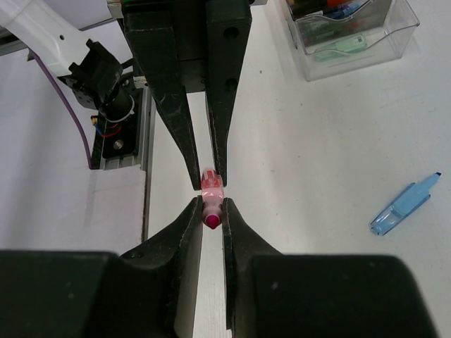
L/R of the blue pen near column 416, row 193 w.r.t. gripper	right
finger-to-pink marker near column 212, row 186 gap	0.6 inches
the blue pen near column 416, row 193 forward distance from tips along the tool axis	4.6 inches
